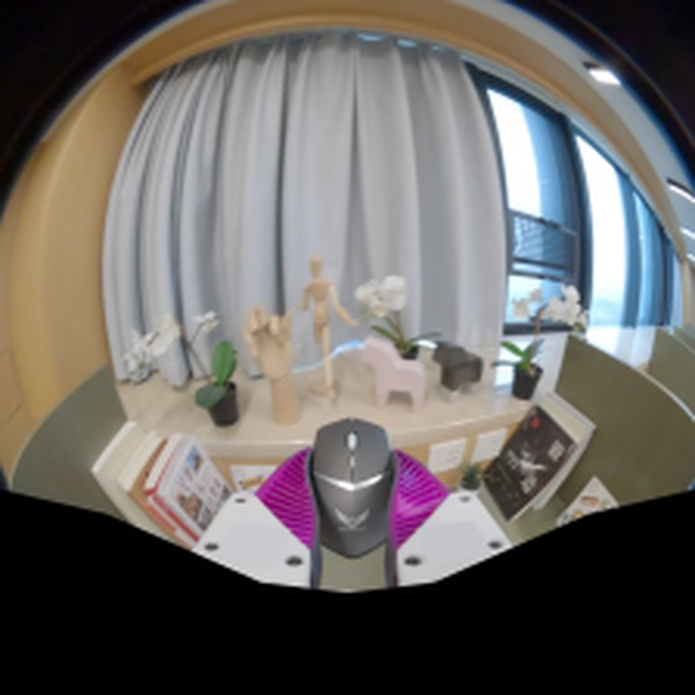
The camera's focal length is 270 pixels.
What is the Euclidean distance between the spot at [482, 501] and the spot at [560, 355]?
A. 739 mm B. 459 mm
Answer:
A
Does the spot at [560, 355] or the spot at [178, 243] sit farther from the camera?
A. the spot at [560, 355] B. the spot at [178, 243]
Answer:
A
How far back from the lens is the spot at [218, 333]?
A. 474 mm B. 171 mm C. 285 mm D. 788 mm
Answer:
D
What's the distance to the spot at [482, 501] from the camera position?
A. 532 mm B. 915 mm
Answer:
A
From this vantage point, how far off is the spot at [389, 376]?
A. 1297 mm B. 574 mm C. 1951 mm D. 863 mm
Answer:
B
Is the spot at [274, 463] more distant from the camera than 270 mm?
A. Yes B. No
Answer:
A
